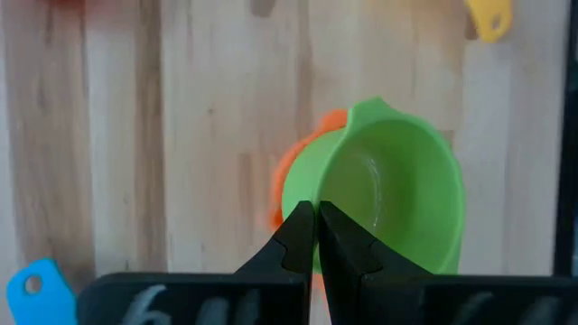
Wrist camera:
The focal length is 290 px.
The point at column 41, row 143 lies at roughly 17.9 cm from the camera.
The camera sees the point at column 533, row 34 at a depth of 23.5 cm.
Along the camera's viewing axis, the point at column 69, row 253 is 18.6 cm out.
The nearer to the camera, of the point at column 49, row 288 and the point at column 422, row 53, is the point at column 49, row 288.
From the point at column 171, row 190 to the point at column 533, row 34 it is 30.6 cm.
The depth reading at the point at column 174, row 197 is 19.5 cm.
